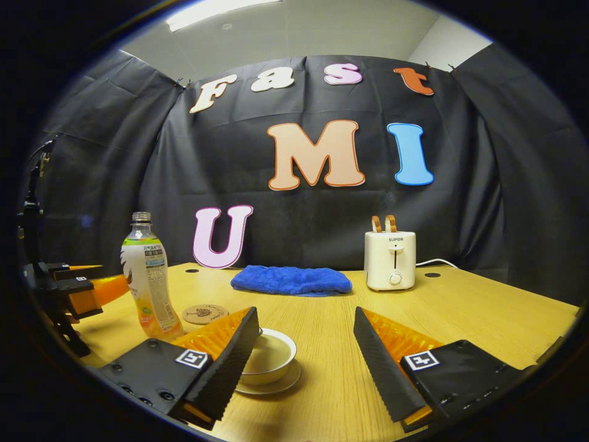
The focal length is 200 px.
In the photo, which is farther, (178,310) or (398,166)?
(398,166)

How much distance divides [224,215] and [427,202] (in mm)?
825

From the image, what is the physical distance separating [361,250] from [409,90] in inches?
36.75

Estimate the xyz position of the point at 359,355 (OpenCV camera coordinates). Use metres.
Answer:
(0.080, 0.202, 0.191)

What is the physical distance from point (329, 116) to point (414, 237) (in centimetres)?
66.4

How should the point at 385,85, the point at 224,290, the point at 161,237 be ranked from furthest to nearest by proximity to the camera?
the point at 161,237 > the point at 385,85 > the point at 224,290

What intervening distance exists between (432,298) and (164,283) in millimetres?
506

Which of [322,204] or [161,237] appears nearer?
[322,204]

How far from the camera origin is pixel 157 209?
0.888 meters

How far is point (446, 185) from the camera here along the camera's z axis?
0.577 m

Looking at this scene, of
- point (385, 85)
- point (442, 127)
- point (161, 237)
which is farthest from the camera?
point (161, 237)

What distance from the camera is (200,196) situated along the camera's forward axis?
83.4 cm

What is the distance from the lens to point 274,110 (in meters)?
0.787

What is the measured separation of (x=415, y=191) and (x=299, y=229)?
481mm

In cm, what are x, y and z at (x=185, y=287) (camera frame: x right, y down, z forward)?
(-33.2, 22.1, 49.4)

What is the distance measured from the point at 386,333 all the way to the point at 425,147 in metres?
0.821

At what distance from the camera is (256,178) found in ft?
2.587

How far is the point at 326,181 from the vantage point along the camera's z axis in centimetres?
72.0

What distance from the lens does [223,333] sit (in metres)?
0.101

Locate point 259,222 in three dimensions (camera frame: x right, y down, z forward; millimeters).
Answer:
(-144, 7, 790)

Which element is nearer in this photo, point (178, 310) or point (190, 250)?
point (178, 310)

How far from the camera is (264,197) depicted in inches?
30.82

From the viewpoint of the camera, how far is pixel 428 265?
0.615m
